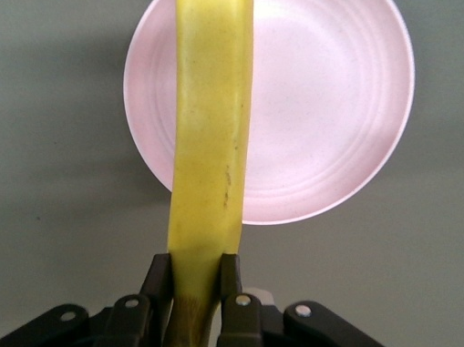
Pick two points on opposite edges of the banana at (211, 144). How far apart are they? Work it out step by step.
Real span ≈ 3.1 cm
Endpoints: (175, 143), (246, 146)
Apparent span = √((246 − 175)² + (146 − 143)²) = 71 px
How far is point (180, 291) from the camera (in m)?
0.15
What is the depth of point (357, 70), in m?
0.25
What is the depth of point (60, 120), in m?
0.28
